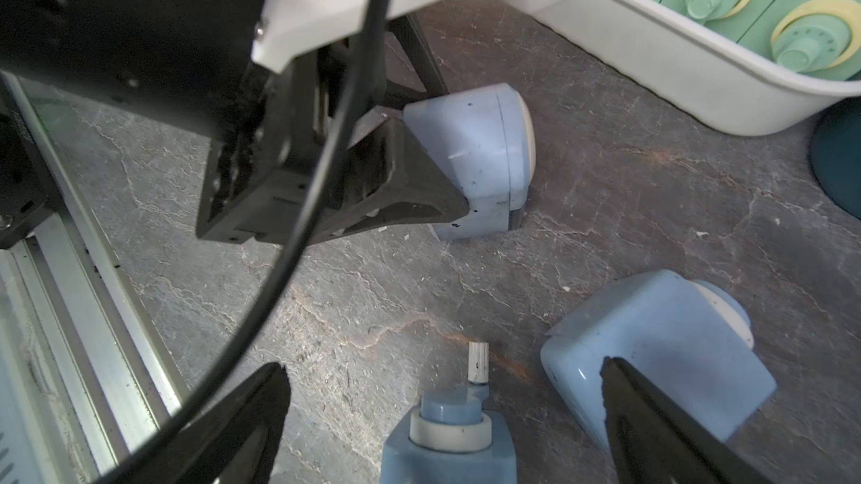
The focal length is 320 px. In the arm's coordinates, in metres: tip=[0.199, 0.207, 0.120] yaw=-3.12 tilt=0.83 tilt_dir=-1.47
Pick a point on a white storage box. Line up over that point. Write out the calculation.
White storage box: pixel (747, 97)
Going straight down, the gripper lands at: (459, 361)
Offset right in the image ≈ 0.174 m
Offset up in the image ≈ 0.136 m
Image right, in the arm's axes = (cos(yaw), sin(yaw)) = (cos(-3.12), sin(-3.12)) = (-1.000, -0.022)
Image up, in the arm's axes = (-sin(yaw), cos(yaw)) = (0.022, -1.000)
Move = offset right · image right + offset up · image up = 0.174 · (-1.000, -0.022) + 0.136 · (0.022, -1.000) = (-0.171, -0.140) m
New position = tip + move = (0.199, 0.207) + (-0.171, -0.140) = (0.028, 0.067) m
Distance to move = √((-0.171)² + (-0.140)²) = 0.221 m
Already lined up (within 0.02 m)? 0.221 ≥ 0.02, so no
